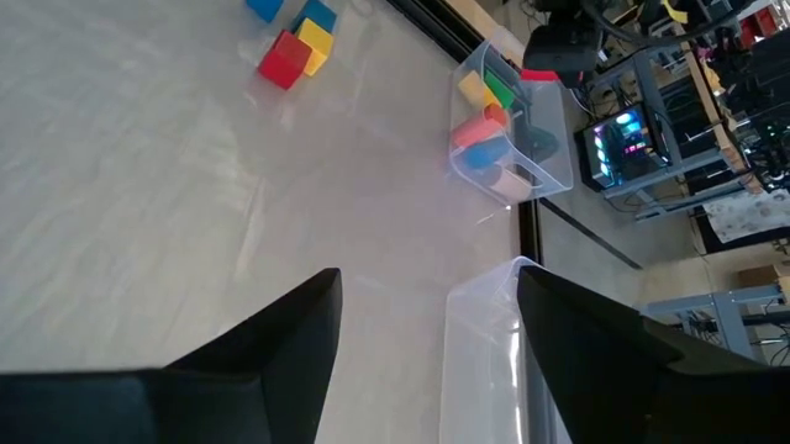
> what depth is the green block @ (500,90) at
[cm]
54.6 centimeters.
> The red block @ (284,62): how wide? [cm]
3.0 centimeters.
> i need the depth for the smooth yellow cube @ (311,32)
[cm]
34.7 centimeters.
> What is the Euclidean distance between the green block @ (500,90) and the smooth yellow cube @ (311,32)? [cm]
29.6 centimeters.
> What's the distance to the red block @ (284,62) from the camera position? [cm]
32.5 centimeters.
